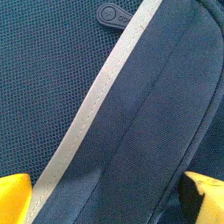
Q1. What's nearer the camera in this picture, the surface at column 174, row 131 or the surface at column 1, row 193?
A1. the surface at column 1, row 193

Q2. Give me the direct distance from the surface at column 177, row 31 to the student bag at column 140, row 116. A rough figure will do.
A2. 48 millimetres

Q3. What depth would a depth sensor at the camera report for the student bag at column 140, row 116? A rough figure will do.
A3. 96 millimetres

Q4. How much distance separates the camera from the surface at column 40, row 125? A rough figure will do.
A4. 97 millimetres

